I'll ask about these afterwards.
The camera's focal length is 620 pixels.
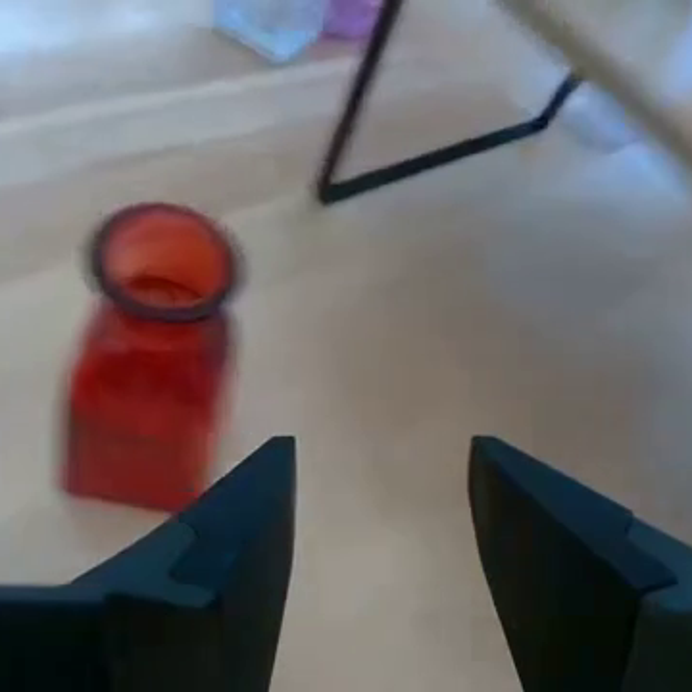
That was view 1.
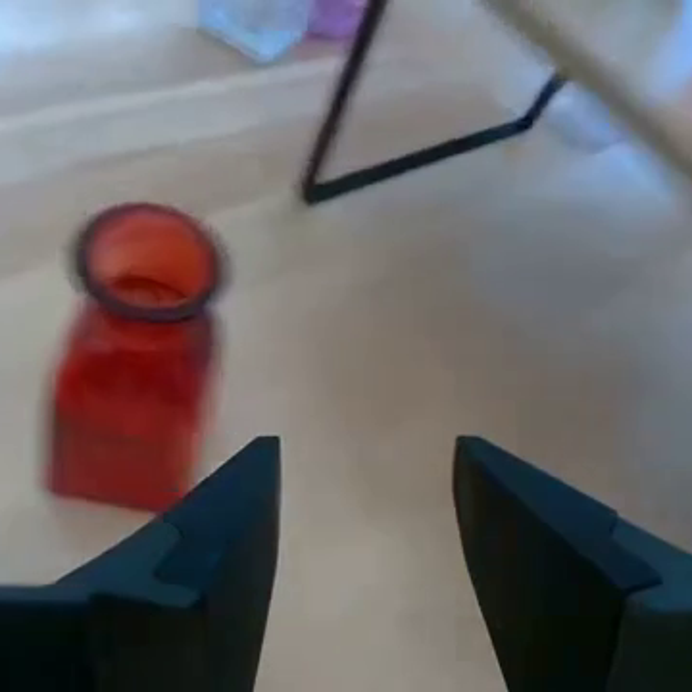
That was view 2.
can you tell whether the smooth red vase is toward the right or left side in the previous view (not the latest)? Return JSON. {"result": "left"}
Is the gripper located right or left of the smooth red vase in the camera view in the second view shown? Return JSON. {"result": "right"}
